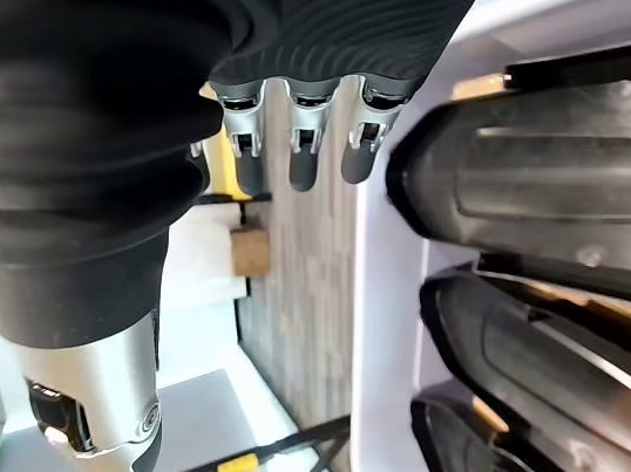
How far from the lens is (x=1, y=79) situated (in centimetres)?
4.0

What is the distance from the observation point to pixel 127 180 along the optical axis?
57 mm

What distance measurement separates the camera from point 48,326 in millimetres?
62

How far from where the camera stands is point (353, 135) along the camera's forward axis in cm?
15.8

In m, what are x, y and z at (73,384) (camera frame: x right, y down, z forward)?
(-0.048, 0.030, 0.070)

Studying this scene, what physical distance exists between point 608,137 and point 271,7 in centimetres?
26.5

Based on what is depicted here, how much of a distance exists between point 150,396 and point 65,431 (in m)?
0.018

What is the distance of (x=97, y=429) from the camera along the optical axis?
3.01 inches

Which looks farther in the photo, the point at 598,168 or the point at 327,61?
the point at 598,168

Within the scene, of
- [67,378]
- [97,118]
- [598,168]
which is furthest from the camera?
[598,168]

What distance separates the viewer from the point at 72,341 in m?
0.065

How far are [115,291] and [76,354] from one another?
0.015 m

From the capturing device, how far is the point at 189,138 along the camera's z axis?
0.199ft

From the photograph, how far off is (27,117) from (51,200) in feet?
0.040

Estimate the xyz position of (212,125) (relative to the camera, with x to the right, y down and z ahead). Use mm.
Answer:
(-18, -20, 65)

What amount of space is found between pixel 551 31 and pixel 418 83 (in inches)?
8.70

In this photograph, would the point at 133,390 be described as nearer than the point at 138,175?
No

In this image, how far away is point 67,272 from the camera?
5.9 cm

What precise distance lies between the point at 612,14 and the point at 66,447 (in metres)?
0.328

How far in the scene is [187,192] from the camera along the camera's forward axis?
0.067 metres

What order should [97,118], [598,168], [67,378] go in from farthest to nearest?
[598,168], [67,378], [97,118]

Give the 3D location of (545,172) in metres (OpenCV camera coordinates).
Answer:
(0.162, -0.045, 0.278)
